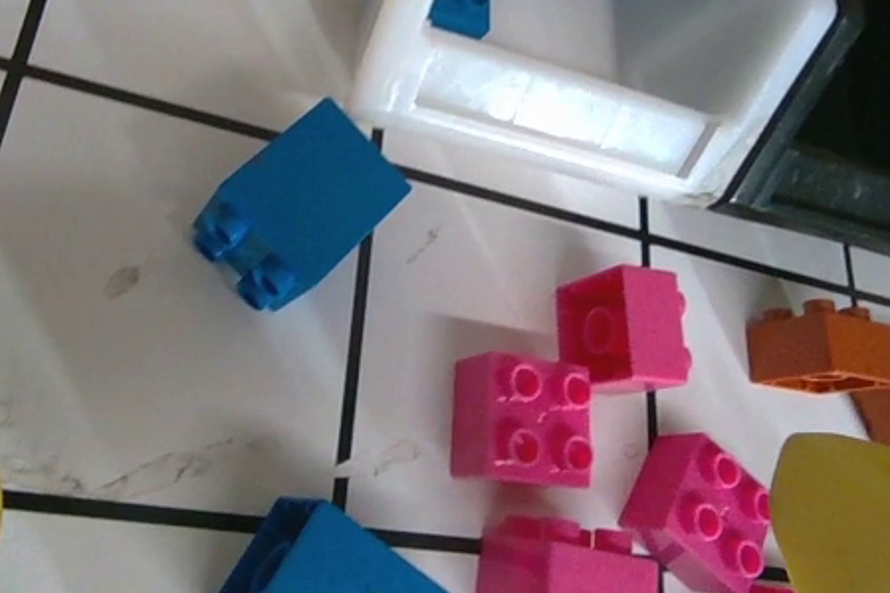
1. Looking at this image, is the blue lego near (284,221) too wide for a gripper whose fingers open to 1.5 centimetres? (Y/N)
Y.
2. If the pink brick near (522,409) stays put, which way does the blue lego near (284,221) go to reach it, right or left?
Right.
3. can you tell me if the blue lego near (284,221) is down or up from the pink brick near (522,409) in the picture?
Up.
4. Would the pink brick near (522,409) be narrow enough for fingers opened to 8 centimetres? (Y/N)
Y.
